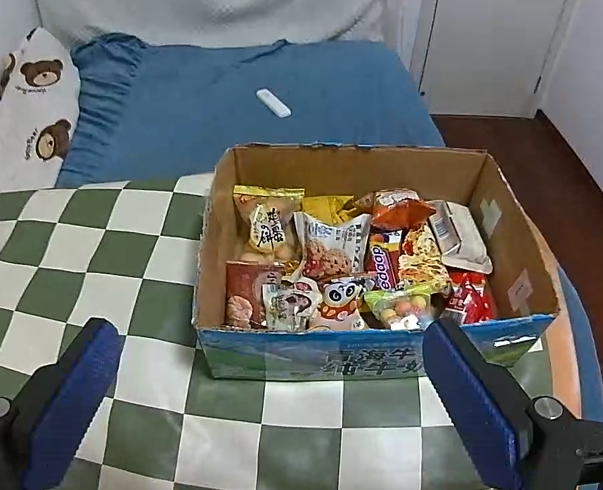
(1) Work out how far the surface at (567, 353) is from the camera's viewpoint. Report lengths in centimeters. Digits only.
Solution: 40.1
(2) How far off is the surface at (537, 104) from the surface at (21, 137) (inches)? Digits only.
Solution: 96.2
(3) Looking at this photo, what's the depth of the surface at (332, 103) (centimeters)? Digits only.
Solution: 127.3
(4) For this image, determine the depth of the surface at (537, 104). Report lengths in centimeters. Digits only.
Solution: 199.2
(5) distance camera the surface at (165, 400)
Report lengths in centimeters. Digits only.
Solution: 38.2
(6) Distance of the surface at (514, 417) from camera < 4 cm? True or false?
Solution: False.
